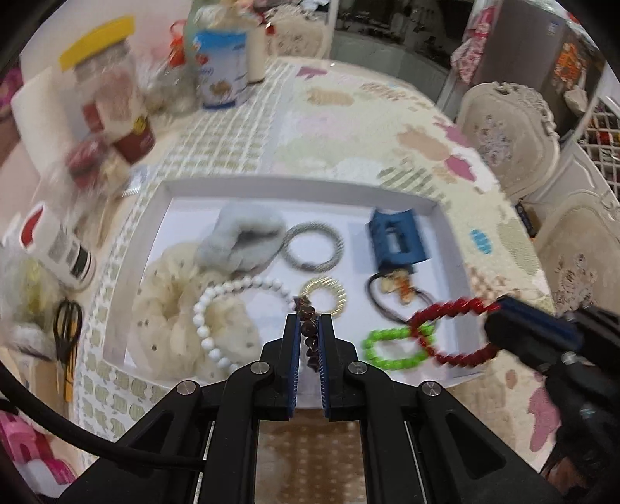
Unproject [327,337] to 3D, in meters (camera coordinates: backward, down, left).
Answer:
(-0.102, 0.034, -0.008)

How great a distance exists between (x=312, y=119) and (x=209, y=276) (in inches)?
13.27

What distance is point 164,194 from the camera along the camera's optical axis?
235mm

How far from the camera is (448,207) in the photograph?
0.301 m

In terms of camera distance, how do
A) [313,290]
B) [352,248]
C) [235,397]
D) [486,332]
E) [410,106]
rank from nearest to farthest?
[235,397]
[486,332]
[313,290]
[352,248]
[410,106]

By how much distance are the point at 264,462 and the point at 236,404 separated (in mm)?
144

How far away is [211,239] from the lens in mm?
171

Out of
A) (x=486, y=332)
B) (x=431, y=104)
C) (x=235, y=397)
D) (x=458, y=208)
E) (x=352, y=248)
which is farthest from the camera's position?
(x=431, y=104)

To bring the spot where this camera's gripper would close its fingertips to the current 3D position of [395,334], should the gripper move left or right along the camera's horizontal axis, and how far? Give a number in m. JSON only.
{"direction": "right", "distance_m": 0.076}

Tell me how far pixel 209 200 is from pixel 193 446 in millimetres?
258

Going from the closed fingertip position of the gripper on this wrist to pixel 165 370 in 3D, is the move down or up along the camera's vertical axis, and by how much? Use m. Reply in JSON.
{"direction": "down", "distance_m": 0.051}

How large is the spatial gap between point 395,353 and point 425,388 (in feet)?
0.464

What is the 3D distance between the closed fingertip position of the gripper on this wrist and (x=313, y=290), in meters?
0.085

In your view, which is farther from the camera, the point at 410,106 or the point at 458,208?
the point at 410,106

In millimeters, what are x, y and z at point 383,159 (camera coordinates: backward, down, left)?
(-335, -157, -113)

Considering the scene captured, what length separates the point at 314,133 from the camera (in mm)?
351

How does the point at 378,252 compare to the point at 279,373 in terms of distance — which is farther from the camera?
the point at 378,252

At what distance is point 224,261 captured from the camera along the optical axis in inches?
6.75

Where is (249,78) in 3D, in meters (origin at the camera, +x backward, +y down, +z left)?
(-0.436, -0.435, 0.146)

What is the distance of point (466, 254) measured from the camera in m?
0.263

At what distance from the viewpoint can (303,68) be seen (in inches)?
21.60

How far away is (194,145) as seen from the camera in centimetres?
31.2

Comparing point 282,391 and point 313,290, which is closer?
point 282,391

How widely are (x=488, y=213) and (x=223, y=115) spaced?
504 mm

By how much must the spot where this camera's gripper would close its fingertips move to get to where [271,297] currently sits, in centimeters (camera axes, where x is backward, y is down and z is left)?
(-7.8, -0.2, 3.4)

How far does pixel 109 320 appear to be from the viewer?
0.147m

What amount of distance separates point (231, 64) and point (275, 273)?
15.40 inches
